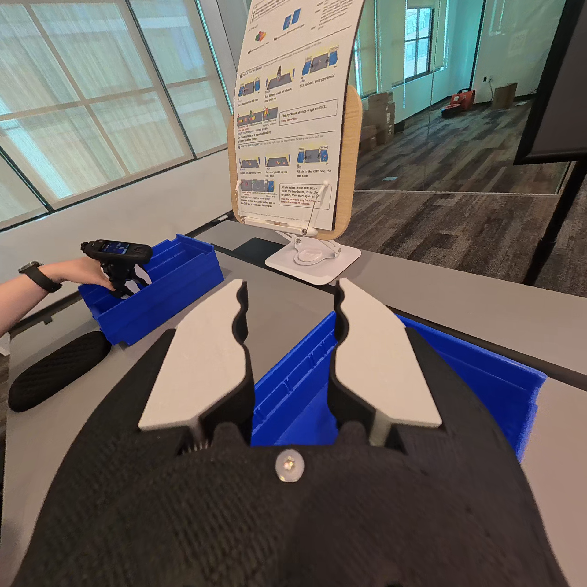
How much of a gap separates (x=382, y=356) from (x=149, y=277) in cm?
70.2

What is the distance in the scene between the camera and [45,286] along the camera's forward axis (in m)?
0.51

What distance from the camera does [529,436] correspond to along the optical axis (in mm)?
268

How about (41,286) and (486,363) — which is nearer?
(486,363)

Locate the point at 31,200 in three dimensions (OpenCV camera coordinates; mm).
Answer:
(-2294, -815, 2157)

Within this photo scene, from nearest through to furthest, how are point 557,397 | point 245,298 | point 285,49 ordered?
point 245,298 < point 557,397 < point 285,49

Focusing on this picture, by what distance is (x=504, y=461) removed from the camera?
0.05 metres

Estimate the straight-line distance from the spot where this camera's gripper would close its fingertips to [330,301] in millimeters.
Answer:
371

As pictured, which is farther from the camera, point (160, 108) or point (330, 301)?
point (160, 108)

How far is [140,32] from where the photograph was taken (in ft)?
7.67

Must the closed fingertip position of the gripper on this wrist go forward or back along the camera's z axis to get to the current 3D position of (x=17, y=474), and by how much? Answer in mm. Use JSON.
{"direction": "forward", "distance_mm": 225}

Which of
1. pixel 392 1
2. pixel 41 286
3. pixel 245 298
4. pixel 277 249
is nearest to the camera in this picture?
pixel 245 298

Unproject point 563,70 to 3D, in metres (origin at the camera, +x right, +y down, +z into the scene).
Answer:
(0.512, -0.424, 0.468)

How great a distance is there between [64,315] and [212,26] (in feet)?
11.65

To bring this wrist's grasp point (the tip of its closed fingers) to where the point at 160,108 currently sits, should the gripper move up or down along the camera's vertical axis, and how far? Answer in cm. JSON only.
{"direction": "up", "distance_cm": 195.4}

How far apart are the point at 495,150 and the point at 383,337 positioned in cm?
421.9

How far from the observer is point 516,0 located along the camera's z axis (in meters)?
4.04

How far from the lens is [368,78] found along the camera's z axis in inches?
182.74

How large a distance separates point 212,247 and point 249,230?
31.5cm

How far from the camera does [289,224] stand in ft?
1.64

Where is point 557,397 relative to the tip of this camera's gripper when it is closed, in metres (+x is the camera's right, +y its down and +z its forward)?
(0.312, 0.129, 0.144)

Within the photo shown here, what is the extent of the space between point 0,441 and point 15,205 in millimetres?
1915

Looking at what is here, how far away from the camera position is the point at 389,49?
4.63 meters

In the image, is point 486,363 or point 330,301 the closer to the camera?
point 486,363

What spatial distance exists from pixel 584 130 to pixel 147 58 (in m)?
3.43

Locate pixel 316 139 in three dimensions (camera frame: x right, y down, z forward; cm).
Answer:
(3.9, -25.8, 41.3)

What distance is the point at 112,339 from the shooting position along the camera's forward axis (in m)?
0.51
